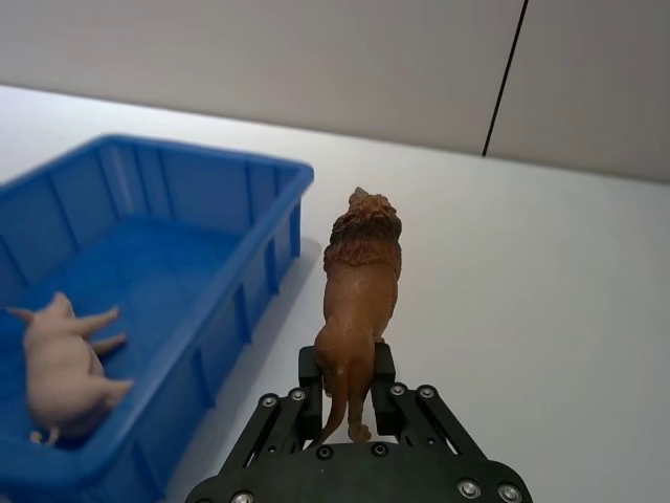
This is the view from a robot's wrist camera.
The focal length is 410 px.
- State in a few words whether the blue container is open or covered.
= Open, with no lid
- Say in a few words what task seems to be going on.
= Putting toy animals into a bin
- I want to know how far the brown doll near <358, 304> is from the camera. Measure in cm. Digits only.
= 16
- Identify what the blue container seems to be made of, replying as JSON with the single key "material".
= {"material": "plastic"}
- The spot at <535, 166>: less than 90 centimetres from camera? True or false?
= True
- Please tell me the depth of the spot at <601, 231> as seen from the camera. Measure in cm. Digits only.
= 40
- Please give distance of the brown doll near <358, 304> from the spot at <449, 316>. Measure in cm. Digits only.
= 15
